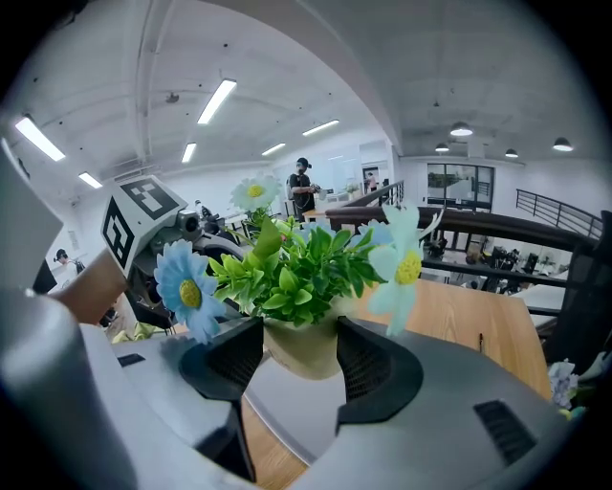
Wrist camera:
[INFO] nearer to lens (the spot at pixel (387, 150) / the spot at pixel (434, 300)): The spot at pixel (434, 300).
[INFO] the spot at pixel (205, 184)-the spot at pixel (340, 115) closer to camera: The spot at pixel (340, 115).
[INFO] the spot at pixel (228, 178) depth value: 526 centimetres.
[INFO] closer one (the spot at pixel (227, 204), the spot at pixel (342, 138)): The spot at pixel (342, 138).
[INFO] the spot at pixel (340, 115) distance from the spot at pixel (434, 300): 560 centimetres.
